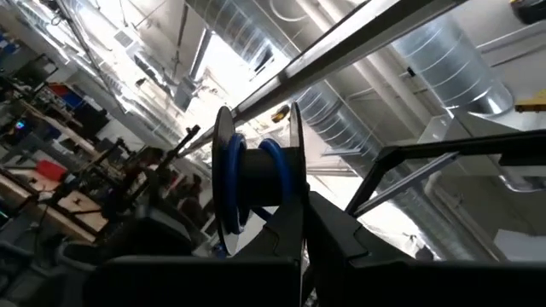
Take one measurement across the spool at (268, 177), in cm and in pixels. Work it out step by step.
True span ≈ 3.9 cm
Opposite edges: (212, 181), (305, 176)
Span in pixels = √((305 − 212)² + (181 − 176)²) = 93 px
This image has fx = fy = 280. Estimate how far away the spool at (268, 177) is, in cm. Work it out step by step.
Distance from the camera = focal length × true span ÷ span in pixels = 280 × 3.9 ÷ 93 = 11.7 cm
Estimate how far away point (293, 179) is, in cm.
11.9
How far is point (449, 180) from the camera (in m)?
2.42
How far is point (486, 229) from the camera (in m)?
2.65
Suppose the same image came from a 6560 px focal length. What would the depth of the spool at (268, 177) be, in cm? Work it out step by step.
Distance from the camera = focal length × true span ÷ span in pixels = 6560 × 3.9 ÷ 93 = 275.1 cm
